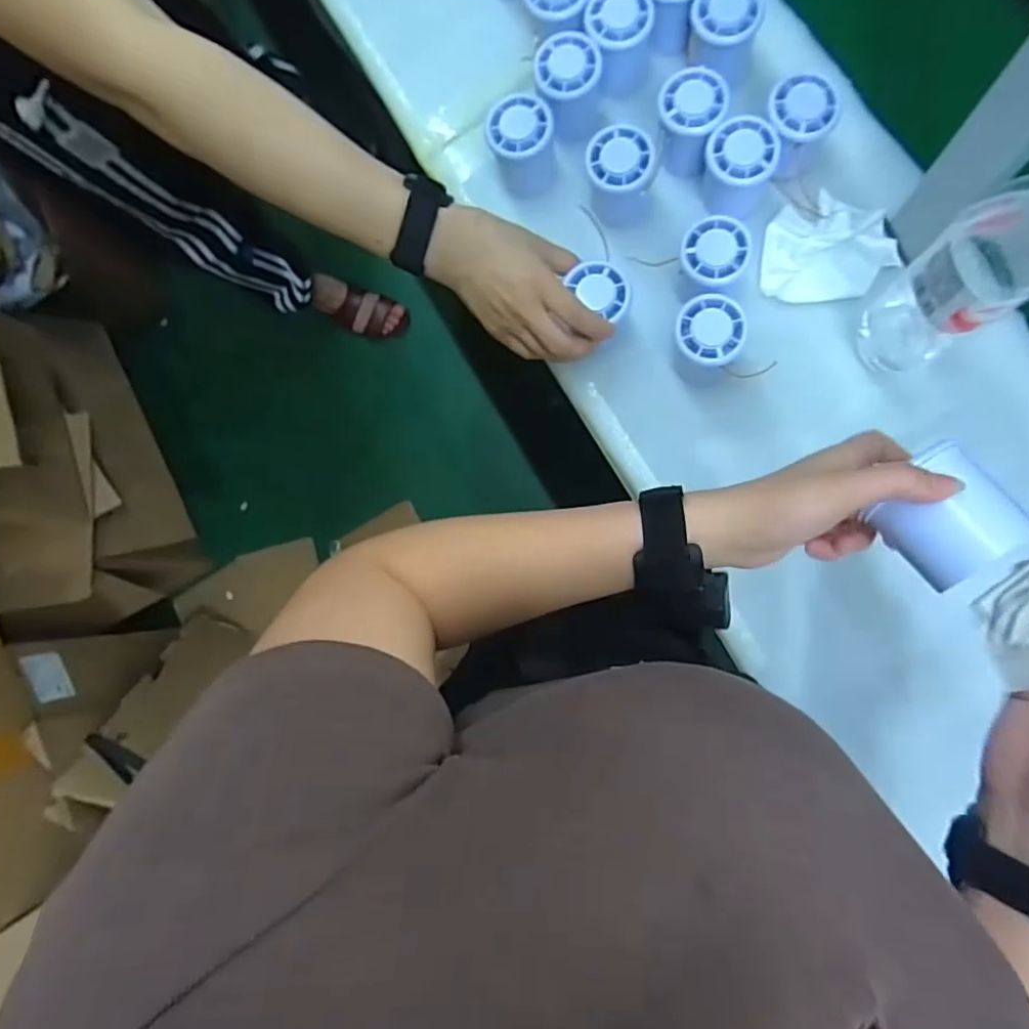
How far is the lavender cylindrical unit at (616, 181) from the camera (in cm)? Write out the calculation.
Endpoints: (621, 123), (621, 226)
Physical size ~ 8.6 cm
Apparent size = 226 - 123 = 103 px
Focal length ~ 600 px
Depth = focal length * physical size / apparent size = 600 * 8.6 / 103 = 50.1 cm
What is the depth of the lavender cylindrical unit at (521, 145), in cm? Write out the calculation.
Endpoints: (515, 93), (525, 198)
Physical size ~ 9.2 cm
Apparent size = sqrt((525 - 515)**2 + (198 - 93)**2) = 105 px
Depth = focal length * physical size / apparent size = 600 * 9.2 / 105 = 52.6 cm
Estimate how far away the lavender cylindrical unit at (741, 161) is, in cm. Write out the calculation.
Endpoints: (741, 115), (741, 220)
Physical size ~ 8.6 cm
Apparent size = 220 - 115 = 105 px
Depth = focal length * physical size / apparent size = 600 * 8.6 / 105 = 49.1 cm
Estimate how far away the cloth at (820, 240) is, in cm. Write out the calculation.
Endpoints: (760, 258), (899, 258)
Physical size ~ 11.6 cm
Apparent size = 899 - 760 = 139 px
Depth = focal length * physical size / apparent size = 600 * 11.6 / 139 = 50.1 cm
